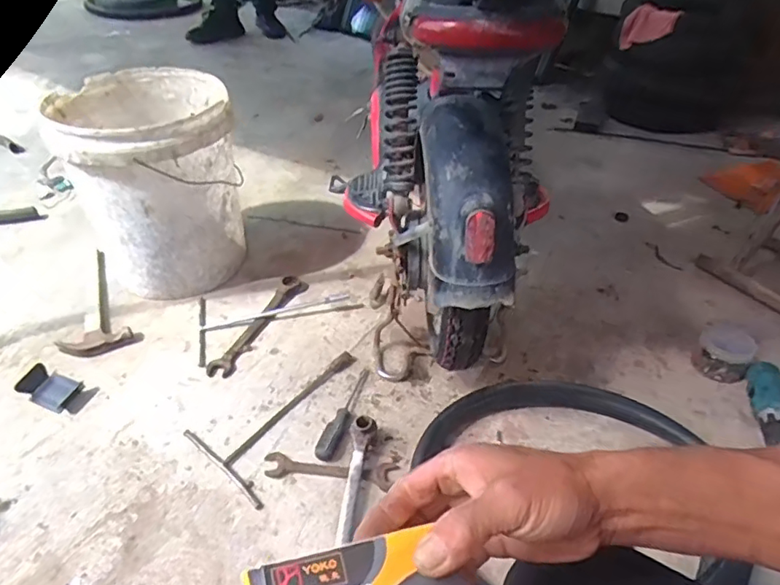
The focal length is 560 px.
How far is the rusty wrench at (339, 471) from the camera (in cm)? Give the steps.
Edges: (264, 460), (400, 469)
Actual size across the line of sight ≈ 19.7 cm
Apparent size = √((400 − 264)² + (469 − 460)²) = 136 px
Depth = focal length × actual size / apparent size = 560 × 19.7 / 136 = 81.1 cm
